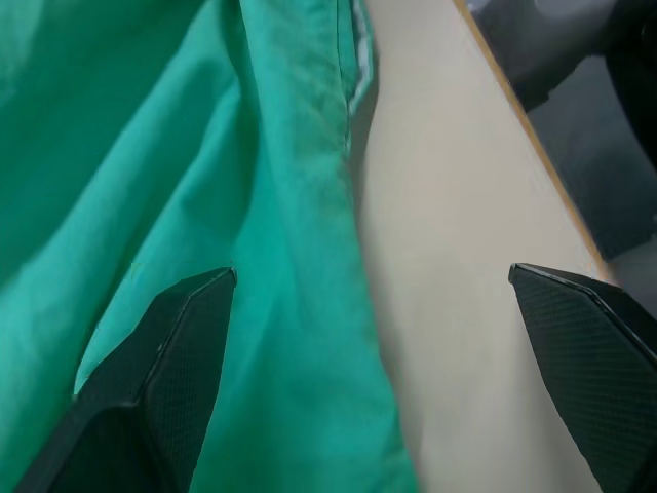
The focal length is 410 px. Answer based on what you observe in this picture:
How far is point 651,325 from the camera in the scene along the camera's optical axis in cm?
6.6

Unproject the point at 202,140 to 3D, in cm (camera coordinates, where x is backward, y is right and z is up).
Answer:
(-13.2, -4.1, 3.5)

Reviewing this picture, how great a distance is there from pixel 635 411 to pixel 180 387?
7.2 cm

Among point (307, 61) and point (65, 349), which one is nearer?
point (65, 349)

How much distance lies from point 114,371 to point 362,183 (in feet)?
0.325

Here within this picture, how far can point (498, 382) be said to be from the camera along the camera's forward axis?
11.5 cm

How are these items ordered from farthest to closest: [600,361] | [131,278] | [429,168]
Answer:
1. [429,168]
2. [131,278]
3. [600,361]

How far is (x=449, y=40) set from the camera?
16.1cm

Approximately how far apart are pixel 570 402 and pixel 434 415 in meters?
0.043

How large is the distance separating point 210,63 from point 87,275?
0.082 m

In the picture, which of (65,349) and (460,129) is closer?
(65,349)

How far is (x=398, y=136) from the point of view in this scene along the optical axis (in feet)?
0.488

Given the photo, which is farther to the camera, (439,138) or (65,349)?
(439,138)

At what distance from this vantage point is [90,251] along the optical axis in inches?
4.12

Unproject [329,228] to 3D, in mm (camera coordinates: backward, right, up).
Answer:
(-118, 0, 5)

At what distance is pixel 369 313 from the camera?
11.5cm

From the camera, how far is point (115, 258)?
108 mm

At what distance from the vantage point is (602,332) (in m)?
0.069

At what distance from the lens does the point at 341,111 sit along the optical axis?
5.59 inches

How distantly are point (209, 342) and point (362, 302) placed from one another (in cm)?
4.7

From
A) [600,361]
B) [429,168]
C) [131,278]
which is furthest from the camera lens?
[429,168]

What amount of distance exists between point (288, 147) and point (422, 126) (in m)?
0.058

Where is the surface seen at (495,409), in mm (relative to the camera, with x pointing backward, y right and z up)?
(-112, 47, -46)
